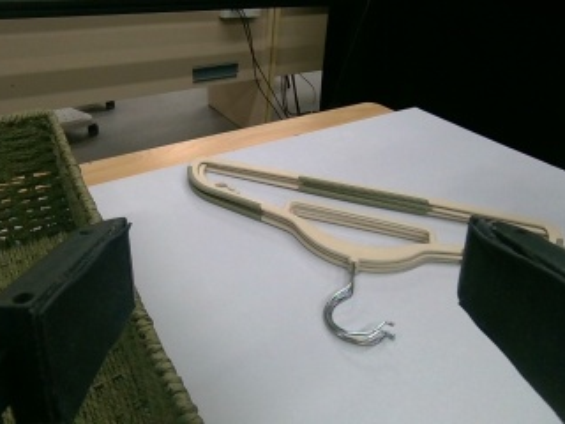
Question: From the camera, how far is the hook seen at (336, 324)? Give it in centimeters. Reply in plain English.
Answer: The hook seen at (336, 324) has a depth from the camera of 30.9 centimeters.

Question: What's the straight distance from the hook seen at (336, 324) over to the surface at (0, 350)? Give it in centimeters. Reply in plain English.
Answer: A straight line from the hook seen at (336, 324) to the surface at (0, 350) would be 27.5 centimeters long.

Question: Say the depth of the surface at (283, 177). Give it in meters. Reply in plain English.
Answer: The surface at (283, 177) appears at a camera distance of 0.466 meters.

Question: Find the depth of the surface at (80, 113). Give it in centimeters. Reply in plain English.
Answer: The camera is separated from the surface at (80, 113) by 176.4 centimeters.

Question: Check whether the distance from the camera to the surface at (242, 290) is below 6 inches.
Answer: nope

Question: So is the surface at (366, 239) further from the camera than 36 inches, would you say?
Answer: nope

